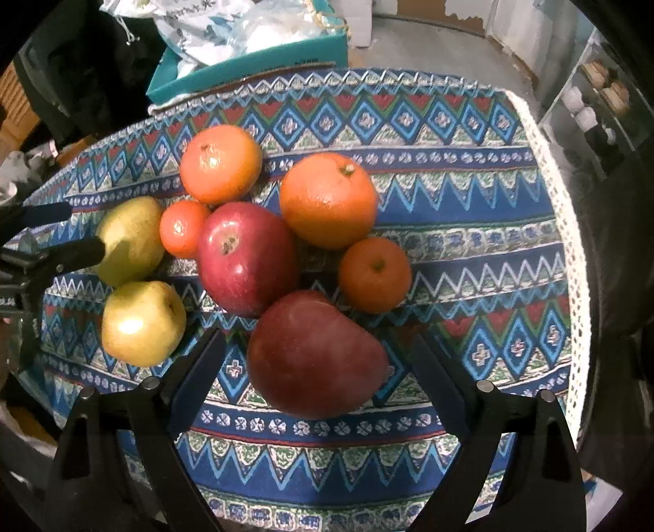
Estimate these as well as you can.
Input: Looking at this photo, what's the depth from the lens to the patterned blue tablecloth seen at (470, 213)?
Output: 6.8 inches
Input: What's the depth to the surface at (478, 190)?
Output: 6.8 inches
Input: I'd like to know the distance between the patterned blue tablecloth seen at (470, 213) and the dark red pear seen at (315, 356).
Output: 6.4 inches
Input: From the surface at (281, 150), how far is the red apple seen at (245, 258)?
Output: 4.8 inches
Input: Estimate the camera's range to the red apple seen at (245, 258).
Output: 5.2 inches
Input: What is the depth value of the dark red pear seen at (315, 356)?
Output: 4.0 inches
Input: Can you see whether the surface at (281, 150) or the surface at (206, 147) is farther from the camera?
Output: The surface at (281, 150)
